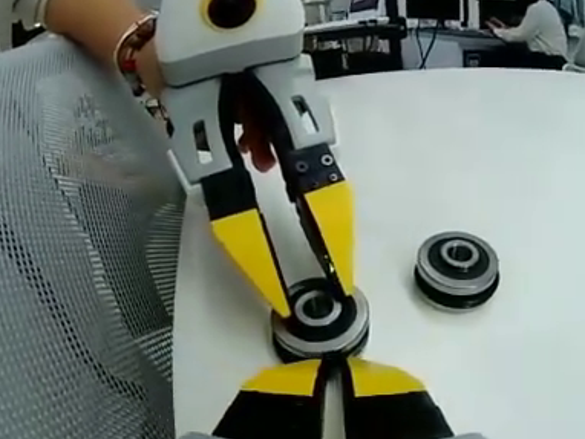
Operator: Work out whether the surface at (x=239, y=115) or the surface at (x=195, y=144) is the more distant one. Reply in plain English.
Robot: The surface at (x=239, y=115) is farther.
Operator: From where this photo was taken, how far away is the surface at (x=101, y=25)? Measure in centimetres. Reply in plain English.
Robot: Somewhere near 20.7 cm.
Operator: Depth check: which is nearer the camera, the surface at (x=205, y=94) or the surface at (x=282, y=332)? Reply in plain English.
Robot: The surface at (x=282, y=332) is closest.
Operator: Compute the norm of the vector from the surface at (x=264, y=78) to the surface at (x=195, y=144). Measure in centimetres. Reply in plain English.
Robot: Close to 5.1 cm.
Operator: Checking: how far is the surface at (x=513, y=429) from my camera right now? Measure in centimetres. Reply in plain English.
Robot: Roughly 8.3 cm.
